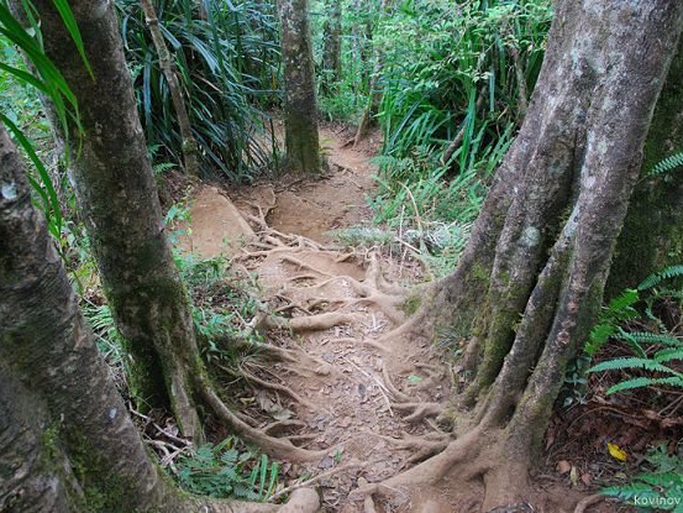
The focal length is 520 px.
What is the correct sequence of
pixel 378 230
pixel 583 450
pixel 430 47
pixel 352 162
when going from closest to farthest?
pixel 583 450
pixel 378 230
pixel 430 47
pixel 352 162

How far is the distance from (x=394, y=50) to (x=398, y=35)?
83 cm

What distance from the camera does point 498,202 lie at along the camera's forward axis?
2.78 m

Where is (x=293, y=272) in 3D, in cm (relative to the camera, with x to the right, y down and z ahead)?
(-42, 14, 461)

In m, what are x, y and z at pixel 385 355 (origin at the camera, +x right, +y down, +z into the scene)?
(0.30, 0.66, 3.50)

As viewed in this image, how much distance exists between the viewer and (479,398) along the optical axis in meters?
2.66

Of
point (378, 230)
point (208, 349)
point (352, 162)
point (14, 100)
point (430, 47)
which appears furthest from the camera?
point (352, 162)

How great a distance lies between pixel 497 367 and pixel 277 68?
607 centimetres

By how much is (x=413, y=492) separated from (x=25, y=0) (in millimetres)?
2350

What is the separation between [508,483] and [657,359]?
82 centimetres

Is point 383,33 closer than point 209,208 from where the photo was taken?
No

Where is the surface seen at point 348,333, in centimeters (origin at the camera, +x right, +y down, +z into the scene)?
(5, 55, 379)

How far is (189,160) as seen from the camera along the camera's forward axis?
5.43 meters

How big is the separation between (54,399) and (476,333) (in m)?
2.18

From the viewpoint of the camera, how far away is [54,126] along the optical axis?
6.67ft

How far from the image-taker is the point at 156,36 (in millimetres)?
4452

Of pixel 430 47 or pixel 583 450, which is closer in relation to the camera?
pixel 583 450

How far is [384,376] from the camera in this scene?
3.34 metres

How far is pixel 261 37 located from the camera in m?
7.03

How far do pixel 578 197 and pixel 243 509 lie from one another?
183 cm

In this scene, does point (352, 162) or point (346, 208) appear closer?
point (346, 208)

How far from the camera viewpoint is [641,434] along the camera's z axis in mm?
2242

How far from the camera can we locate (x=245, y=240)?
16.3ft
